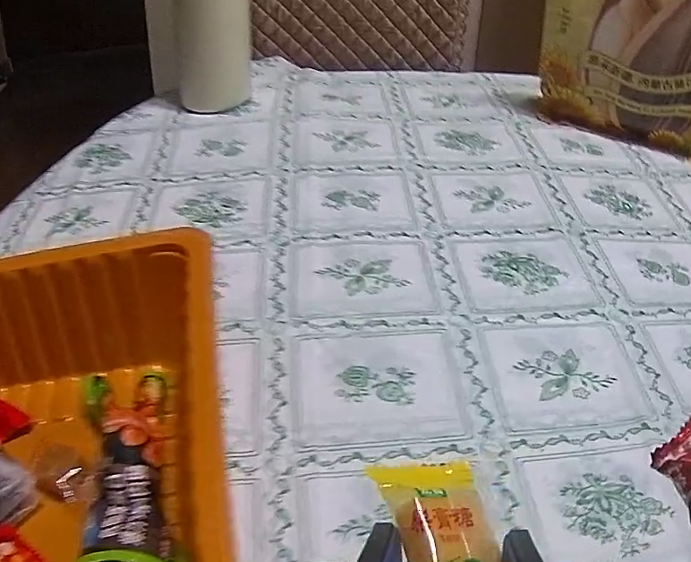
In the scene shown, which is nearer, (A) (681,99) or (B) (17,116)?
(A) (681,99)

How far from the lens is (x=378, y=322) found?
0.369m

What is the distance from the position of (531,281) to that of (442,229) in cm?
7.4

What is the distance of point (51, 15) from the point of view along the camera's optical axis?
2744 millimetres

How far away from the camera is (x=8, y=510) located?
0.260 m

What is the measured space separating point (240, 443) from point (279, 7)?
102.2 centimetres

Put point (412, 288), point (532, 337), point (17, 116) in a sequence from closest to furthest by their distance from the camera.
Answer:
point (532, 337)
point (412, 288)
point (17, 116)

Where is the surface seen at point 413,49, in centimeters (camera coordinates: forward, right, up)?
(120.0, 11.4, 43.6)

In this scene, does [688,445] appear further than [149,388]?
No

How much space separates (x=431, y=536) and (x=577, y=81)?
1.658ft

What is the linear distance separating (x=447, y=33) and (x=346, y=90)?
65.2cm

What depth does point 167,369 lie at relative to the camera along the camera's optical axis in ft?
1.123

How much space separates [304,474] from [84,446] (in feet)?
0.368

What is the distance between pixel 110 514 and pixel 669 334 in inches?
12.53

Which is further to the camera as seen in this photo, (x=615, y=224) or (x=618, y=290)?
(x=615, y=224)

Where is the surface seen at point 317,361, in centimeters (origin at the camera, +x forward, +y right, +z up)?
(34.7, -1.5, -4.2)

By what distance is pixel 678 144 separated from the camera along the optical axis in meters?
0.546

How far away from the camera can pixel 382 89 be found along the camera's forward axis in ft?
2.055

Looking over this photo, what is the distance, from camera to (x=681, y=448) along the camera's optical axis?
0.589ft

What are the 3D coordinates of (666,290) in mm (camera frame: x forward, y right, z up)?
(394, 204, -2)

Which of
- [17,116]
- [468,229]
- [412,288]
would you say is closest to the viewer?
[412,288]

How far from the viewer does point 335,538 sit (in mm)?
266

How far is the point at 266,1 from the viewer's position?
1139 mm
